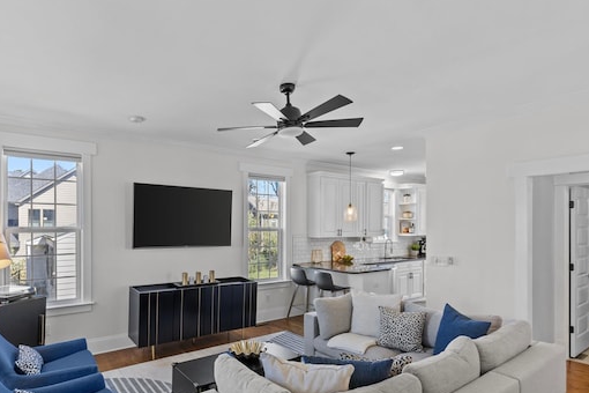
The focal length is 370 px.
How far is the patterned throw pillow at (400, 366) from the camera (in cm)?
195.2
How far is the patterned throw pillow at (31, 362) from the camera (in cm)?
256.6
